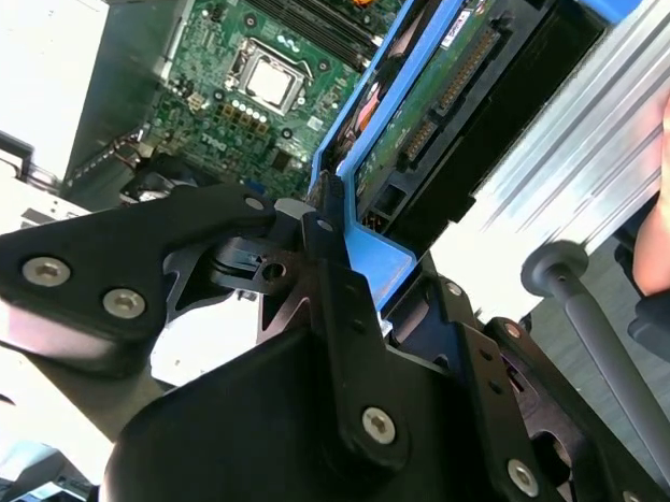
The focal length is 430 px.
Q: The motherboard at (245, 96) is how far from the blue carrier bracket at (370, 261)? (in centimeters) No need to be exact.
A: Around 33cm.
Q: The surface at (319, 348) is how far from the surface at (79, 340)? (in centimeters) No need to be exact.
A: Around 4cm.
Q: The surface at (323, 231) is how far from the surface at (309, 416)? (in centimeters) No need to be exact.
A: Around 6cm.
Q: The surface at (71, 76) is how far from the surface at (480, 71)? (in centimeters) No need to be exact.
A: Around 27cm.
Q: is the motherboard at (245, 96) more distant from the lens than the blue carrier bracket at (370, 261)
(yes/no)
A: Yes.
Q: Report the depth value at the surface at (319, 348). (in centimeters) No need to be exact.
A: Around 8cm.
